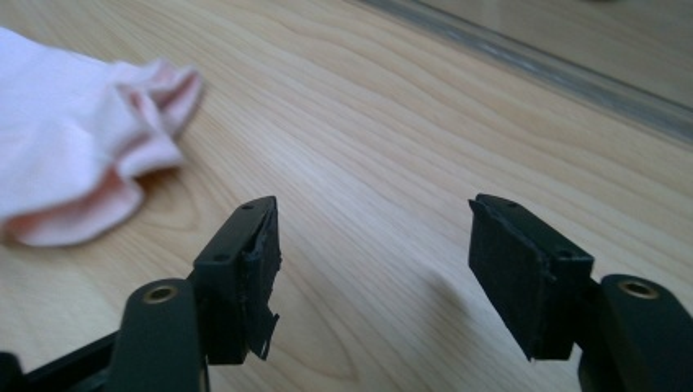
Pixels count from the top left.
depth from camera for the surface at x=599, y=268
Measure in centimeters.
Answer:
I'd estimate 11.9 cm.
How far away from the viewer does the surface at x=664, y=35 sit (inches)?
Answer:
It's 7.4 in away.
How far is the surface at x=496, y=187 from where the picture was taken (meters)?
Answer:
Close to 0.137 m.
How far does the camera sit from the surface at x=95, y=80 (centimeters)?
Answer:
That's 16.6 cm.
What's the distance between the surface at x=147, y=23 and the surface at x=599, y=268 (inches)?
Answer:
It's about 9.9 in.
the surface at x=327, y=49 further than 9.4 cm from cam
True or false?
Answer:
True.
